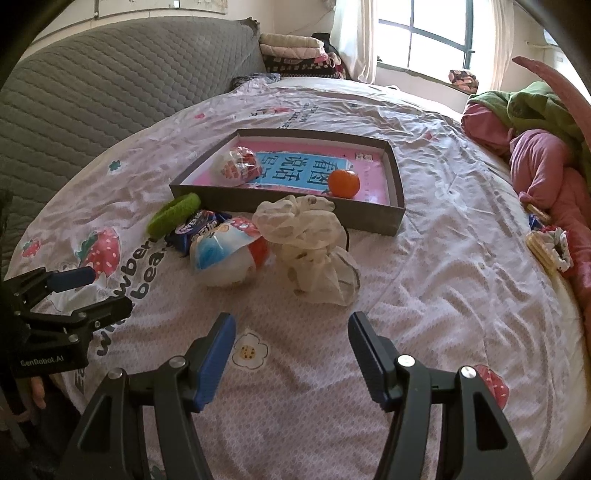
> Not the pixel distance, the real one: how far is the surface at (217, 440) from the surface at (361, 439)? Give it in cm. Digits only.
10
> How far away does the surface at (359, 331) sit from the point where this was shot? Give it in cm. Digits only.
10
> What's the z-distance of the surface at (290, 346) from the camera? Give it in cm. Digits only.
16
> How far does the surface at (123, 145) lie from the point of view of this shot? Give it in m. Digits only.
0.50
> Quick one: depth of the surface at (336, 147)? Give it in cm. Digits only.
38
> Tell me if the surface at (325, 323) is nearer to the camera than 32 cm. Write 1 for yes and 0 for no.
1
